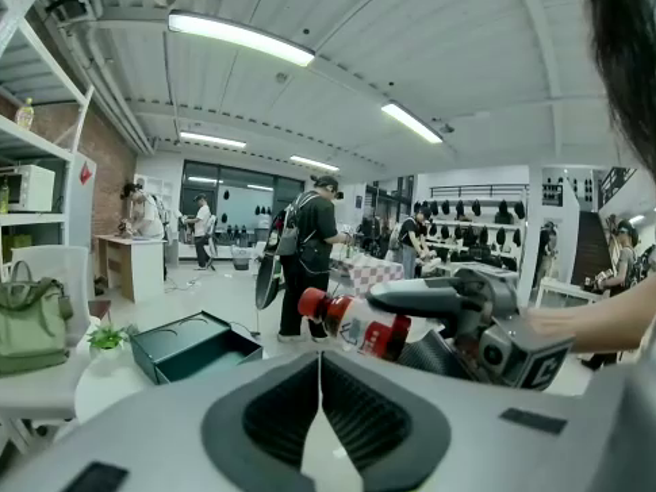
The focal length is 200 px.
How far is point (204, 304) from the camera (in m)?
2.233
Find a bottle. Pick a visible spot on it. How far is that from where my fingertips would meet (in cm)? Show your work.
Where the fingertips would meet: at (332, 347), depth ≈ 11.0 cm
Bottle: at (375, 333), depth ≈ 15.4 cm
Ahead = object depth - fingertip depth = 15.4 - 11.0 = 4.4 cm
Right of the fingertips ≈ 3.8 cm
Down from the fingertips ≈ 1.0 cm
Distance = √(ahead² + right² + down²) = √(4.4² + 3.8² + 1.0²) = 5.9 cm
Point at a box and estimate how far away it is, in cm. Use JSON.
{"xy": [200, 342], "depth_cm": 44.7}
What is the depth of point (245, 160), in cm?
425.4
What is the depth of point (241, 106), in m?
2.641
